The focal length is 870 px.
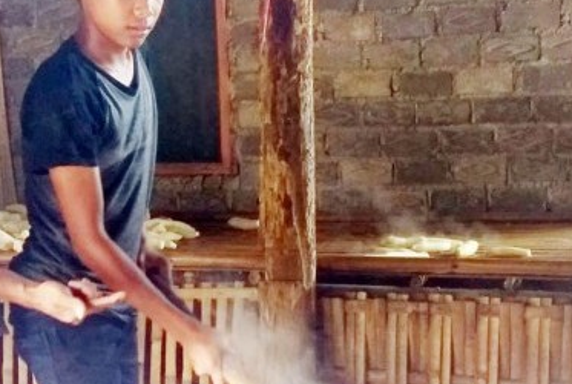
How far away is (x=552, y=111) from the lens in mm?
6012

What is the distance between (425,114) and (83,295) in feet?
14.6

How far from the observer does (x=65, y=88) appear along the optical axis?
7.99 feet

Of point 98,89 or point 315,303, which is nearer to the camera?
point 98,89

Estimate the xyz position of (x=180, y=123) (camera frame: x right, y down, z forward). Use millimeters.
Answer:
(-799, -516, 6690)

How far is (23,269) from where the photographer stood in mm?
2682

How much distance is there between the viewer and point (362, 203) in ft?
20.9

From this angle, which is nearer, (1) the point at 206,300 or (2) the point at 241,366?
(2) the point at 241,366

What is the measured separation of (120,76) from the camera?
2621 mm

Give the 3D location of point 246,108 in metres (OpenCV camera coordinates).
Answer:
(-0.29, -0.62, 6.50)

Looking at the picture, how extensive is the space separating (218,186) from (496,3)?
2433 mm

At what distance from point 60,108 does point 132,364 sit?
852mm

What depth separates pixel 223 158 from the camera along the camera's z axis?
21.7 feet

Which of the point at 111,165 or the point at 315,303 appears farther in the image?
the point at 315,303

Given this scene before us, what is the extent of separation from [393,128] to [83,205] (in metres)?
4.14

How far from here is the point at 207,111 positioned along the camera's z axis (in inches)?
261

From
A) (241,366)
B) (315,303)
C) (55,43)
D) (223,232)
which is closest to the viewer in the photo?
(241,366)

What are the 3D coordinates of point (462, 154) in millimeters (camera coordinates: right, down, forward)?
(1273, -270, 6194)

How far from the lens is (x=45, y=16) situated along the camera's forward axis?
6797 millimetres

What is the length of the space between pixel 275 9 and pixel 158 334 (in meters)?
2.06

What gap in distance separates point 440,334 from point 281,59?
1.61 meters

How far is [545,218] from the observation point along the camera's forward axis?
19.6 ft

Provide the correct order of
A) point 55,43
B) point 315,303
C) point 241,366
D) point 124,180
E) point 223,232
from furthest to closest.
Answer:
point 55,43 > point 223,232 > point 315,303 > point 124,180 > point 241,366
